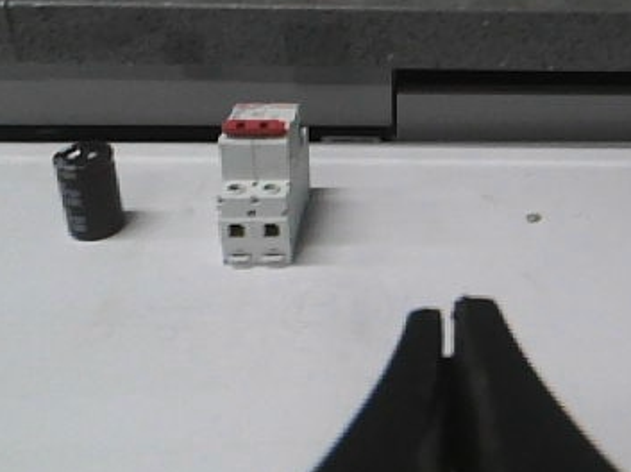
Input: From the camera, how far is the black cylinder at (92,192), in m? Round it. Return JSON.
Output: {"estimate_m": 0.47}
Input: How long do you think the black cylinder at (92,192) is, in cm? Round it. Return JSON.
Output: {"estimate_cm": 5}
